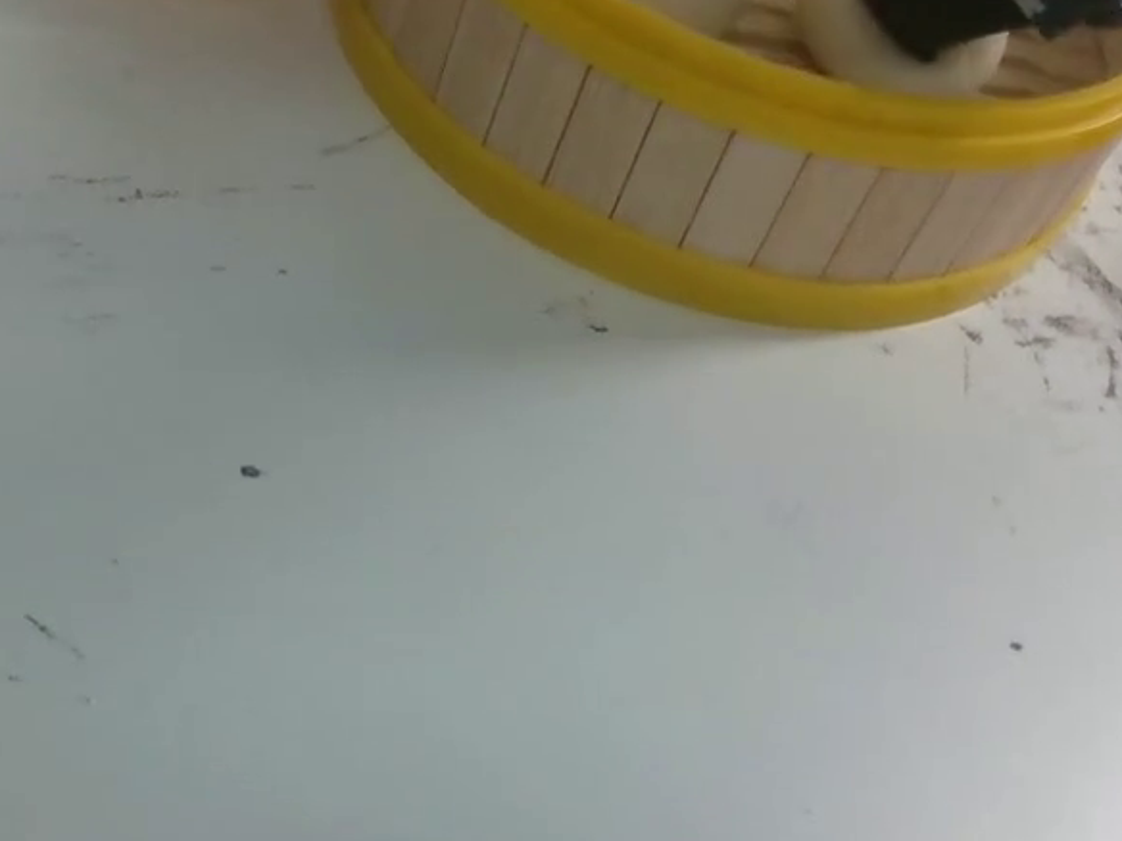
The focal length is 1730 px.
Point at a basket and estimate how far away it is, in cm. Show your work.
Pixel: (780, 196)
Edges: (340, 38), (1097, 170)
Span in pixels = √((1097 - 340)² + (170 - 38)²) = 768 px
Physical span ≈ 19.2 cm
Depth = focal length × physical span / span in pixels = 1730 × 19.2 / 768 = 43.2 cm
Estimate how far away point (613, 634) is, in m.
0.369
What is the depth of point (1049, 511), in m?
0.419
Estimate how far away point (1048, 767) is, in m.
0.374
